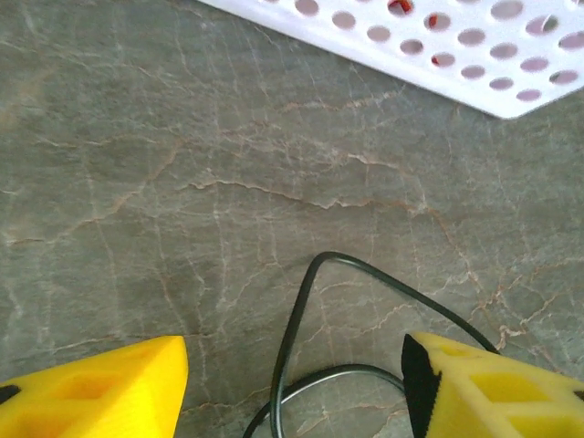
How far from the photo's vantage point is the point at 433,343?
0.267 ft

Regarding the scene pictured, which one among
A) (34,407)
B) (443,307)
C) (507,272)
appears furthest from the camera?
(507,272)

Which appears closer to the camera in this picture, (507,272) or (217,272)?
(217,272)

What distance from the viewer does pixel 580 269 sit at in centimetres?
17.8

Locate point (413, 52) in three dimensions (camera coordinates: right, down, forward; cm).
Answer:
(5.1, -6.7, 14.3)

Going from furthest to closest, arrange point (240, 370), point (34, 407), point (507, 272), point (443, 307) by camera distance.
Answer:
point (507, 272)
point (443, 307)
point (240, 370)
point (34, 407)

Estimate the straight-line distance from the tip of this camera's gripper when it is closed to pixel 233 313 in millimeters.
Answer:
38

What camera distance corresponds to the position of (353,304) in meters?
0.139

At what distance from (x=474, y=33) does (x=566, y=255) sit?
0.122m

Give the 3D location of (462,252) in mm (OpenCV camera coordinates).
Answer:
(77, 14, 159)

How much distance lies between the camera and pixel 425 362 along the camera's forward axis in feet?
0.247

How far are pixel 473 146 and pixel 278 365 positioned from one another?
0.135m

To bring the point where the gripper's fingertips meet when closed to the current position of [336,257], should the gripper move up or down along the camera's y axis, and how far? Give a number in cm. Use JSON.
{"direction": "up", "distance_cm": 2.0}

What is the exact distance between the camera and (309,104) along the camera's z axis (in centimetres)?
15.0

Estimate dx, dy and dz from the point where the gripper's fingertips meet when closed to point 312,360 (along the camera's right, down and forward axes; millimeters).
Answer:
(8, 17, 37)

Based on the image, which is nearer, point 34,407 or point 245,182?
point 34,407

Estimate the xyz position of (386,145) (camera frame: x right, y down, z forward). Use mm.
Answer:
(43, -33, 157)

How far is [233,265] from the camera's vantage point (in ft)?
0.421

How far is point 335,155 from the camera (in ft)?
0.488

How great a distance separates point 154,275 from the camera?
0.395ft

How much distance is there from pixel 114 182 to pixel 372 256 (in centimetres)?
10.0

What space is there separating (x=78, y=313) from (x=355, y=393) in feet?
0.326

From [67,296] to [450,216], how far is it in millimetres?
152

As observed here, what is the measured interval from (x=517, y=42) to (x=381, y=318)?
0.112 meters

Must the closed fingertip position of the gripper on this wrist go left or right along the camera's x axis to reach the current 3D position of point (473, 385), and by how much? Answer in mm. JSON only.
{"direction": "right", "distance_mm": 33}

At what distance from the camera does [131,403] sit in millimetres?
68
